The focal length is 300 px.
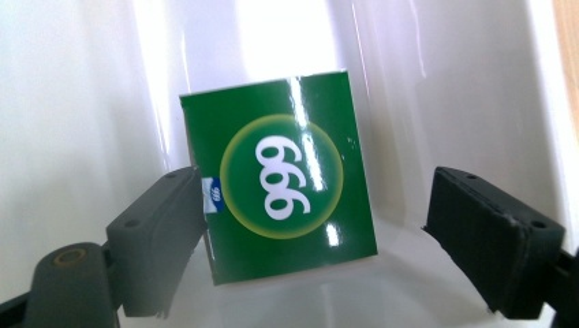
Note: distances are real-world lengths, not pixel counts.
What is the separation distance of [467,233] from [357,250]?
0.06 m

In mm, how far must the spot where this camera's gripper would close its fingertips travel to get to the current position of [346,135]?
37

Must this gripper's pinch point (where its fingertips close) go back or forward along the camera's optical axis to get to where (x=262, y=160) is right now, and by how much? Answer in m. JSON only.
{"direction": "forward", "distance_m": 0.024}

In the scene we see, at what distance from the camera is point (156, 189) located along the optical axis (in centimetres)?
8.1

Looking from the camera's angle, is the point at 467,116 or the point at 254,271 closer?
the point at 254,271

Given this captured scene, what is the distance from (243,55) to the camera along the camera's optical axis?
0.22 m

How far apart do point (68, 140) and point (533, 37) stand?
13.89 inches

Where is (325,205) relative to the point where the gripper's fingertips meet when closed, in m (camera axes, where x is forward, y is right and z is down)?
(0.025, 0.008, 0.013)

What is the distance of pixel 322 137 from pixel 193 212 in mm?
71

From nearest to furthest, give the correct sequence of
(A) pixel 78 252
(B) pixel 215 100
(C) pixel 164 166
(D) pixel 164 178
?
(A) pixel 78 252 < (D) pixel 164 178 < (B) pixel 215 100 < (C) pixel 164 166

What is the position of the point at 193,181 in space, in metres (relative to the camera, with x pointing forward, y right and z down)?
(0.090, -0.029, 0.005)

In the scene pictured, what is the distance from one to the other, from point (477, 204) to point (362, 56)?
0.17 meters

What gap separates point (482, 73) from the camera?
22.3 cm

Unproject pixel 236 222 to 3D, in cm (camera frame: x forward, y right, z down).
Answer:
(13.6, -2.4, 2.7)

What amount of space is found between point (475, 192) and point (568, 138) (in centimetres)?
22.1

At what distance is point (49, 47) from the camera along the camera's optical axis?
0.21 meters

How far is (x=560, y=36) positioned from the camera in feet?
0.74

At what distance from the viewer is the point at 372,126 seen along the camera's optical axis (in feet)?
0.73

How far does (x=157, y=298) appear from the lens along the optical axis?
0.07m

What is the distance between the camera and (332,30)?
0.22m

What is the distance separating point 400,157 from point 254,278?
143 millimetres

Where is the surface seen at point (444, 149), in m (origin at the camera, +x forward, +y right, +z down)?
(0.223, 0.117, -0.011)

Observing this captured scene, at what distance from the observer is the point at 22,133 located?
8.28 inches

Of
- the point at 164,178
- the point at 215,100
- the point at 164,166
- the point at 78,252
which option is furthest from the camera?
the point at 164,166

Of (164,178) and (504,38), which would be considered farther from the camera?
(504,38)

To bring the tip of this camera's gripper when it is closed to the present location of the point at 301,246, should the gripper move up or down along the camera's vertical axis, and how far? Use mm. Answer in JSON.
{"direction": "down", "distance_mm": 32}

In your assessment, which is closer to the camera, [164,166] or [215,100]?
[215,100]
